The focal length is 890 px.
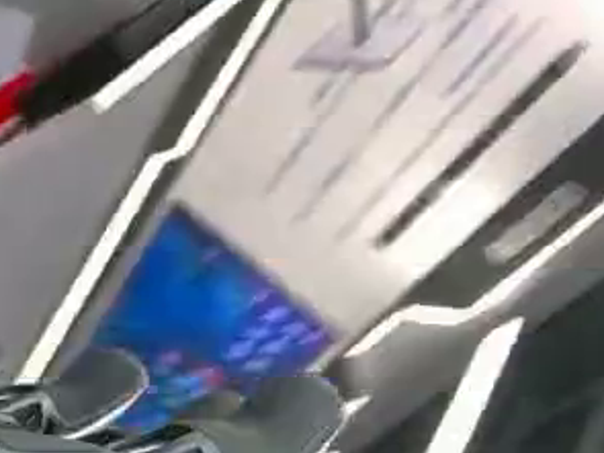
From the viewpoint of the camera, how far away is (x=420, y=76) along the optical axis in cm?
501.3

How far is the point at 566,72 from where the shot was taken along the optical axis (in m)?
4.822

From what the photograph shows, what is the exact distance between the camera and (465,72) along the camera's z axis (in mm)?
4947

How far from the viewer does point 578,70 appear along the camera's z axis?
4802 millimetres
